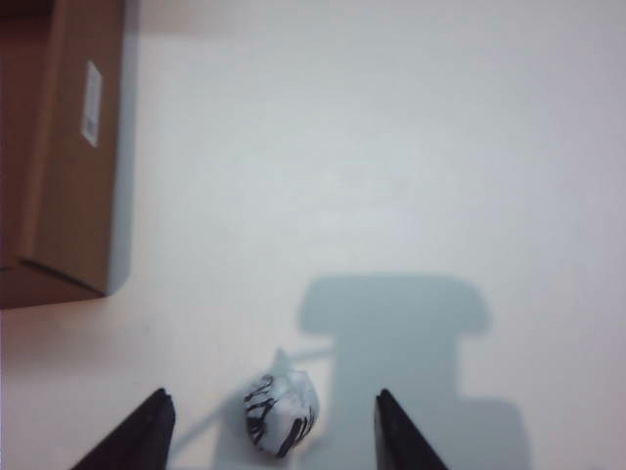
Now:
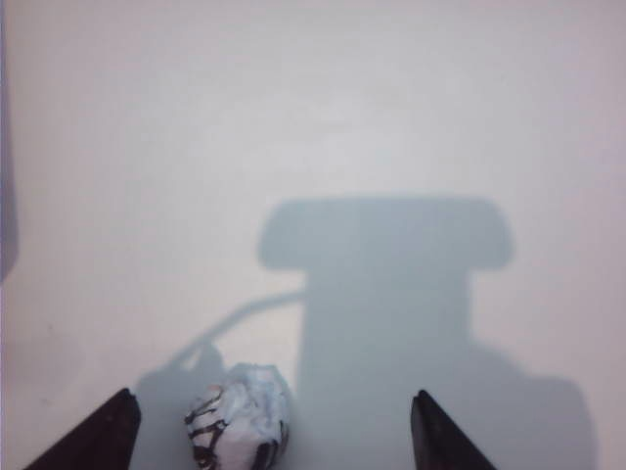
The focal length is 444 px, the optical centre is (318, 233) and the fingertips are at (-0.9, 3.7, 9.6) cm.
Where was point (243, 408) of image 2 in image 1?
[286, 393]
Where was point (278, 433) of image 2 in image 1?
[308, 413]
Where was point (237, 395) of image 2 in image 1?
[282, 384]
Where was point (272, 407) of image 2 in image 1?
[304, 397]
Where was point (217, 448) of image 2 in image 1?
[266, 419]
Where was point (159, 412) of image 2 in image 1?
[228, 395]
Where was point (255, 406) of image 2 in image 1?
[294, 393]
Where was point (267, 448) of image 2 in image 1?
[300, 424]
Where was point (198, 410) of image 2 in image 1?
[254, 392]
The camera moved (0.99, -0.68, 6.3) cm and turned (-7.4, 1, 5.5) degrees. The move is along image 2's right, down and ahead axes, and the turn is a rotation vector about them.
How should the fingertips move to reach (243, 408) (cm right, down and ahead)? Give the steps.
Match in image 1: (286, 393)
Lens distortion: small
With the camera's turn undone = (286, 393) rotated by (7.4, -1, -5.5) degrees = (292, 334)
Disparity in y = 334 − 408 = -74 px
Pixels from centre = 334 − 233 = 101 px
Depth = (focal length × move down − pixels from centre × move ahead) / disparity = (444 × (-0.68) − 101 × 6.3) / (-74) = (-301.92 − 636.3) / (-74) = -938.22 / (-74) = 12.7 cm
Right of the camera = (x − centre x) × depth / focal length = (243 − 318) × 12.7 / 444 = -2.1 cm
Down from the camera = (y − centre y) × depth / focal length = (408 − 233) × 12.7 / 444 = 5.0 cm
From the fingertips = (right, down, depth) − fingertips = (-2.1, 5.0, 12.7) − (-0.9, 3.7, 9.6) = (-1.2, 1.3, 3.1) cm
Between the fingers? no
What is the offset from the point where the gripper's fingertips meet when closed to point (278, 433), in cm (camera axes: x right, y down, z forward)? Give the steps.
Match in image 1: (308, 413)
Lens distortion: small
With the camera's turn undone = (308, 413) rotated by (7.4, -1, -5.5) degrees = (315, 350)
Disparity in y = 350 − 433 = -83 px
Pixels from centre = 350 − 233 = 117 px
Depth = (focal length × move down − pixels from centre × move ahead) / disparity = (444 × (-0.68) − 117 × 6.3) / (-83) = (-301.92 − 737.1) / (-83) = -1039.02 / (-83) = 12.5 cm
Right of the camera = (x − centre x) × depth / focal length = (278 − 318) × 12.5 / 444 = -1.1 cm
Down from the camera = (y − centre y) × depth / focal length = (433 − 233) × 12.5 / 444 = 5.6 cm
From the fingertips = (right, down, depth) − fingertips = (-1.1, 5.6, 12.5) − (-0.9, 3.7, 9.6) = (-0.2, 1.9, 2.9) cm
Between the fingers? no
